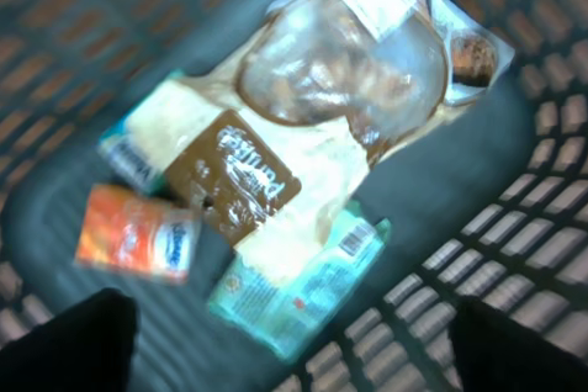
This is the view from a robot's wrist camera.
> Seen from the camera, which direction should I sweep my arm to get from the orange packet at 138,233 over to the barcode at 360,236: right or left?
right
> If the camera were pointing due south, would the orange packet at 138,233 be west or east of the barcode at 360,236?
east
